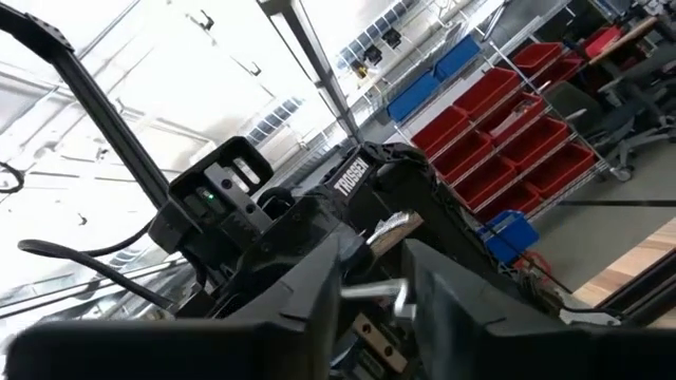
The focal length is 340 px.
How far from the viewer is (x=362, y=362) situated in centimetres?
20.5

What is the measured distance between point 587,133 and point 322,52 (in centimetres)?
260.7

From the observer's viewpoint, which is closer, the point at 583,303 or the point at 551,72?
the point at 583,303

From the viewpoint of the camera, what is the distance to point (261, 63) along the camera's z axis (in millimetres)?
3394

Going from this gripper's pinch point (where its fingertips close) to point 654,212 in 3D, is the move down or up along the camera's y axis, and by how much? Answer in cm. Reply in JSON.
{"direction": "down", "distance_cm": 11.3}

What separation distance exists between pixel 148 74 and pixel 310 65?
4.060ft

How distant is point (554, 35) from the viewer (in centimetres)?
371.8

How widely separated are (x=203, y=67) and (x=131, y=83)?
1.968ft

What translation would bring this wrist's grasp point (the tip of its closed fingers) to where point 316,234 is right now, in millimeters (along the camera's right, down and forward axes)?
(-24, 6, 83)

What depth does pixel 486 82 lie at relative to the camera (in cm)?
339.3

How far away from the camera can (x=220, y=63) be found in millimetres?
3027

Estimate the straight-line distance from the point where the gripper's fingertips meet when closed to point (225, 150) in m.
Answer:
0.134

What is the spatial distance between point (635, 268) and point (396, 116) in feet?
9.813

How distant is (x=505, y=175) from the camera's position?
3.252 metres

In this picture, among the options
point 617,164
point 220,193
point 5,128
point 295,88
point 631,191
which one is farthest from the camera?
point 295,88

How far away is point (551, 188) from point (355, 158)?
3.381m

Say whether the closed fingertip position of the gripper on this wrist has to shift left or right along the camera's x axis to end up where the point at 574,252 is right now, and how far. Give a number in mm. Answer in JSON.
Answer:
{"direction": "right", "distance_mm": 1678}

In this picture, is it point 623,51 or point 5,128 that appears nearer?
point 5,128

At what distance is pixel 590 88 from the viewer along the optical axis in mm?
3316

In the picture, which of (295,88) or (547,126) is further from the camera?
(295,88)

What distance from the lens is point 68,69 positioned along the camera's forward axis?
2.137ft

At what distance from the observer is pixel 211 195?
0.662 ft

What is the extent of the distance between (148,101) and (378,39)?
2.729 meters

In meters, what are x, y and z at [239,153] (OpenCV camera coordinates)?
(-0.064, -0.024, 0.215)

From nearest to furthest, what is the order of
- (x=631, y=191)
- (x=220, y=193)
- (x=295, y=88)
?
(x=220, y=193)
(x=631, y=191)
(x=295, y=88)

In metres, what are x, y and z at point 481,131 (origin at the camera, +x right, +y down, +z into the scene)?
(1.394, -0.601, 3.375)

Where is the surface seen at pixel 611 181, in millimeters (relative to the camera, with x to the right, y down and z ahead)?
(2418, -99, 3021)
